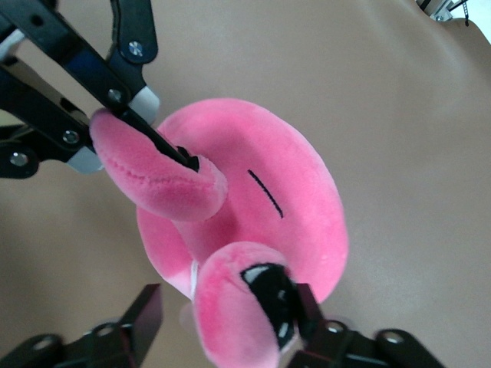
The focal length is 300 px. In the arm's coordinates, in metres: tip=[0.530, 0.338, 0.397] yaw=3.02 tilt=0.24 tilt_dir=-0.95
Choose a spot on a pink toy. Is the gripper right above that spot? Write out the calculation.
Pink toy: at (259, 208)
Spot straight below the gripper: (227, 293)
Offset right in the image ≈ 0.017 m
Offset up in the image ≈ 0.045 m
Image right, in the arm's axes = (cos(yaw), sin(yaw)) = (cos(3.02), sin(3.02)) = (-0.993, 0.121)
Image up, in the arm's axes = (-sin(yaw), cos(yaw)) = (-0.121, -0.993)
Move = offset right × image right + offset up × image up = 0.017 × (-0.993, 0.121) + 0.045 × (-0.121, -0.993) = (-0.022, -0.043) m
Target = tip + move = (0.530, 0.338) + (-0.022, -0.043) = (0.508, 0.295) m
Distance to move = √((-0.022)² + (-0.043)²) = 0.048 m
Lined up (within 0.02 m)? 0.048 ≥ 0.02, so no
